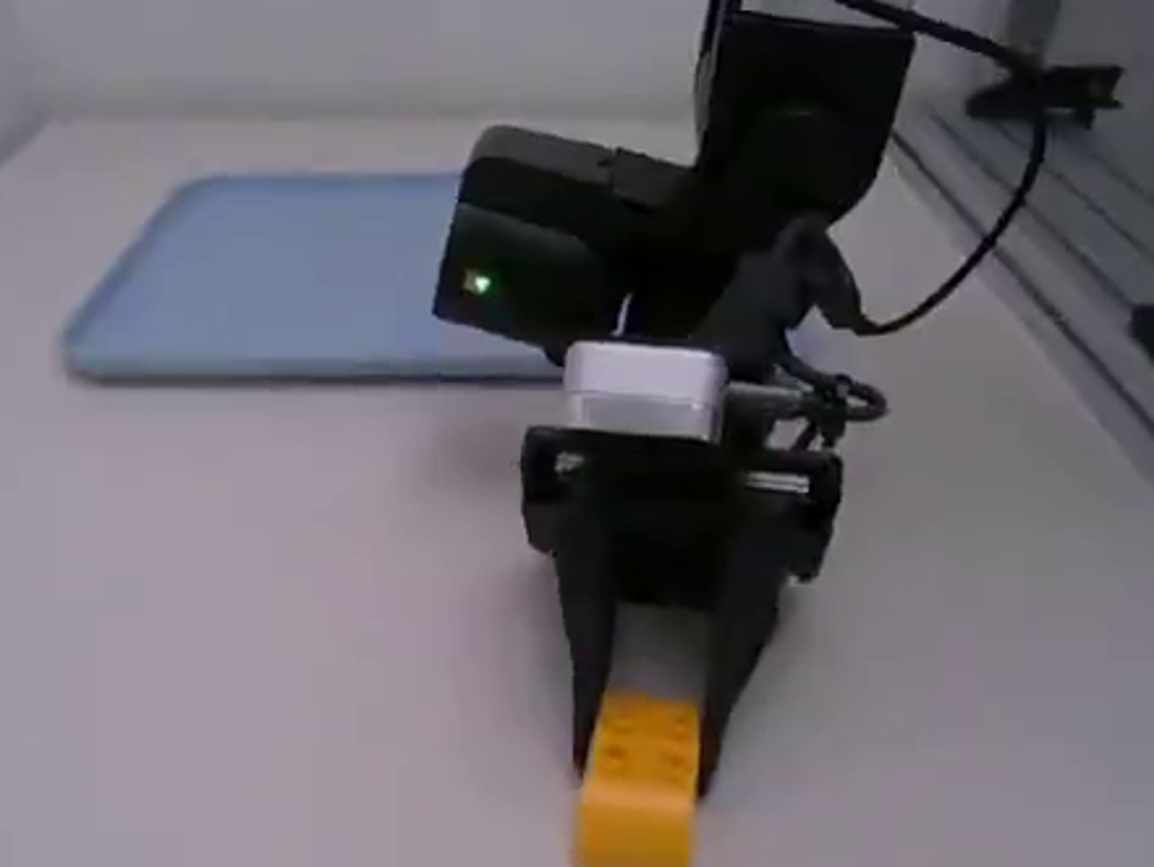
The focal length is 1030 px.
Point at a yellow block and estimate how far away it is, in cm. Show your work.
Location: (634, 826)
Opposite edges: (583, 779), (695, 792)
Span in the image = √((695 - 583)² + (792 - 779)²) = 113 px
Physical span ≈ 3.1 cm
Depth = focal length × physical span / span in the image = 1030 × 3.1 / 113 = 28.3 cm
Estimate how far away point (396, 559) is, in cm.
39.8
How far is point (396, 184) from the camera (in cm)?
69.6
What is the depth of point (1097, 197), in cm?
63.7
